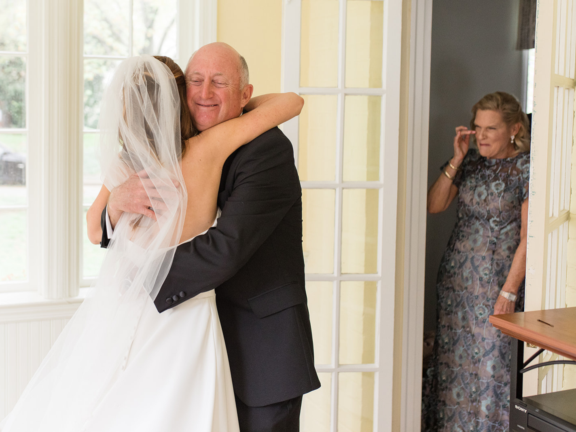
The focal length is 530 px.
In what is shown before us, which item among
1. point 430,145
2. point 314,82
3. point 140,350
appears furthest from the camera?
point 430,145

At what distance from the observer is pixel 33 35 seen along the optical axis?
2.83 meters

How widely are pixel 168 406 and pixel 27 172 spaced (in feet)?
6.60

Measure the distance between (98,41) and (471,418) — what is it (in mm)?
2925

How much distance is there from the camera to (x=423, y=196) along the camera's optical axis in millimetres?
2805

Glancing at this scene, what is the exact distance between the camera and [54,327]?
9.32 feet

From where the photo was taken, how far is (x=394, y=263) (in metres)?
2.69

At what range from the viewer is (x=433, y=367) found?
3335mm

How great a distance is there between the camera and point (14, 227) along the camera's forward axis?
9.73ft

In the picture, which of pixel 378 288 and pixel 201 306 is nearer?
pixel 201 306

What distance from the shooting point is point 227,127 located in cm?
150

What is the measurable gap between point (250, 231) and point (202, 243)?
130 millimetres

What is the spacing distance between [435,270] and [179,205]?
118 inches

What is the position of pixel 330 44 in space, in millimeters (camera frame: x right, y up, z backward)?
(204, 830, -2581)

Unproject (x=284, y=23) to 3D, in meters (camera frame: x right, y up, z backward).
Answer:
(-0.01, 0.89, -2.48)

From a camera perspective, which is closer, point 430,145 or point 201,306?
point 201,306

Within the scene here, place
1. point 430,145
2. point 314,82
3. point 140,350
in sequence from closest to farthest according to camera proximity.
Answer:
point 140,350 → point 314,82 → point 430,145

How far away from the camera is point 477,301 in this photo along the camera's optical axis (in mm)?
2949

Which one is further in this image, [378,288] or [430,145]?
[430,145]

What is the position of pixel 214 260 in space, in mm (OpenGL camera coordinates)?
(-192, -116, -1392)

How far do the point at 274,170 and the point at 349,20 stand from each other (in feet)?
4.63

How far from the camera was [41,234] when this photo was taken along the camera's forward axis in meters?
2.88

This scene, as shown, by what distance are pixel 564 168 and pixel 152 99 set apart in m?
1.55
